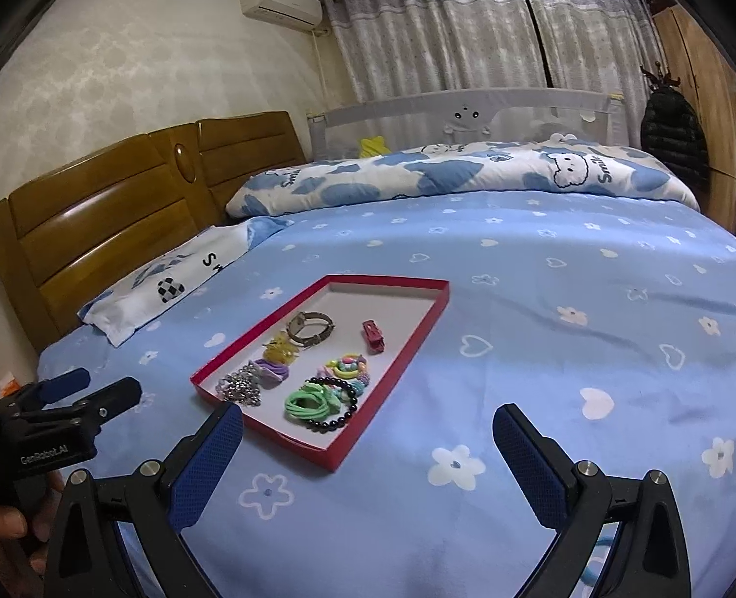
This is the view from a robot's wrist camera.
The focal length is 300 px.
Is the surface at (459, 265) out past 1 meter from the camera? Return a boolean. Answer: false
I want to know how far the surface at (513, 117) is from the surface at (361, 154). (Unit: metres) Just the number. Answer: 0.91
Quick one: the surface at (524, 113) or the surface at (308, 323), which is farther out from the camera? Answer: surface at (524, 113)
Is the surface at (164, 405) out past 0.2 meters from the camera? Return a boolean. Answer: true
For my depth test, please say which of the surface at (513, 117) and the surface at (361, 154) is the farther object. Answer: surface at (361, 154)
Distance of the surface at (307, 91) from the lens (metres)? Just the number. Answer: 1.84
